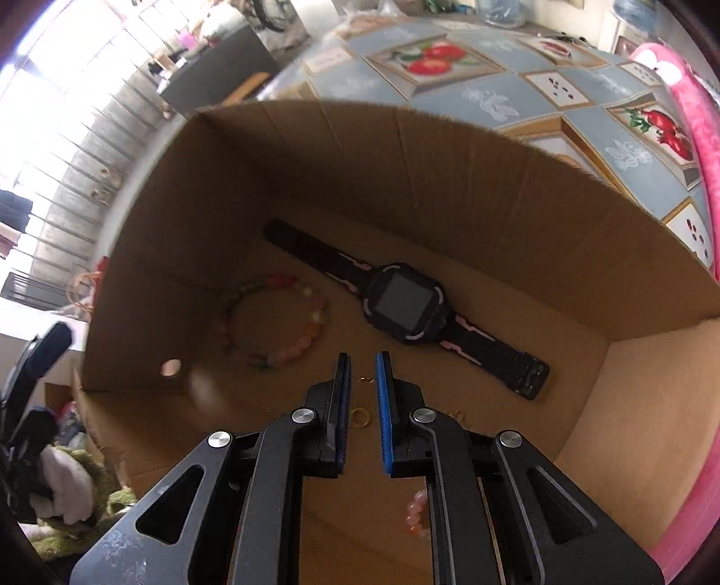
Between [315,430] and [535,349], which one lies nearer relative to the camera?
[315,430]

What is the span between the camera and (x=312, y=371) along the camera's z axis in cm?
20.2

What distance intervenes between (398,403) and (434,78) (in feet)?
1.071

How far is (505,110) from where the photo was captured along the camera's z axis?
0.669ft

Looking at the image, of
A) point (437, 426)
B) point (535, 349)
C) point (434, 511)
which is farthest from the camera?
point (535, 349)

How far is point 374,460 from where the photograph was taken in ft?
0.592

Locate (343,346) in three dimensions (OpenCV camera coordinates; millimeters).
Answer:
(-18, 36, 201)

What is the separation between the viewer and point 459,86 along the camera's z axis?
226 mm

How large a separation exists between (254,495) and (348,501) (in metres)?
0.177

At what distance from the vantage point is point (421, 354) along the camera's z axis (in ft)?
0.611

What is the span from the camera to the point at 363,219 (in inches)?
8.33

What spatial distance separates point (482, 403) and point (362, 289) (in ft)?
0.384

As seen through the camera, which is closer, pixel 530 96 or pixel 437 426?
pixel 437 426

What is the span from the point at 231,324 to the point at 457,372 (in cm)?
19.9

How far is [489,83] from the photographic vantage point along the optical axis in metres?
0.216

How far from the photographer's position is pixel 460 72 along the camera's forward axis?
0.231 m

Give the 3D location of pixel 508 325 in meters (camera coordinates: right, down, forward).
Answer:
(0.095, 0.020, 0.173)

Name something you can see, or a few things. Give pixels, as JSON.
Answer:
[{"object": "beaded bracelet", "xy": [275, 322]}, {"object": "black watch", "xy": [403, 304]}, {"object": "open cardboard box", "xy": [518, 216]}, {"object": "small gold ring", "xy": [361, 417]}]
